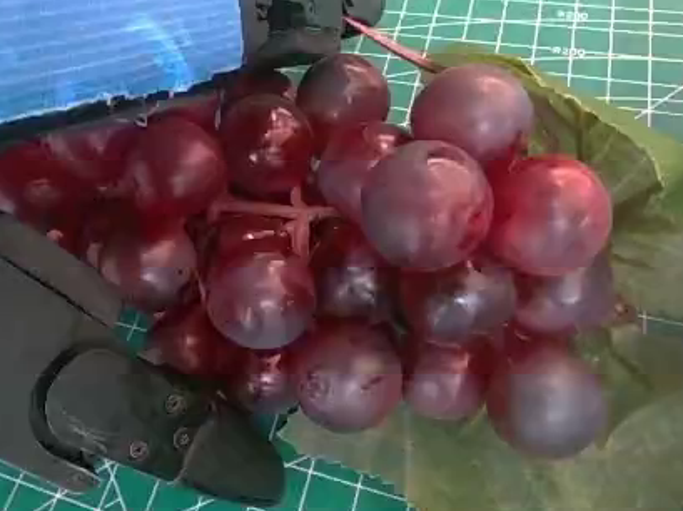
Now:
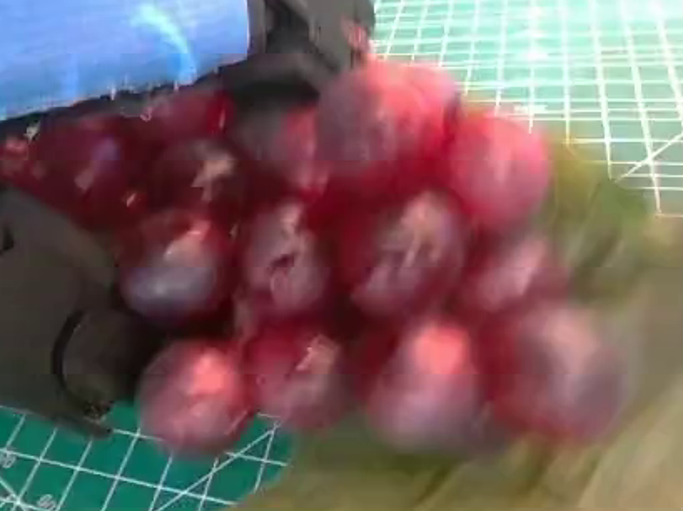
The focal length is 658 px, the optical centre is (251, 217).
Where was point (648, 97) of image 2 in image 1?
out of view
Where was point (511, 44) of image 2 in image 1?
out of view
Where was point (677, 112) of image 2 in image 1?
out of view
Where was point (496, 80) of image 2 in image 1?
out of view
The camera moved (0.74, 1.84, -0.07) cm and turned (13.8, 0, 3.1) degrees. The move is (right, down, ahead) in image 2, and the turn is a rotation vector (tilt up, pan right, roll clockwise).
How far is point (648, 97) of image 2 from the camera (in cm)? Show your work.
In image 1: out of view, so can't triangulate
Depth by eye ~ 19.7 cm
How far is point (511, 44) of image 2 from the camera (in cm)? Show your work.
In image 1: out of view, so can't triangulate
Depth by eye ~ 23.5 cm
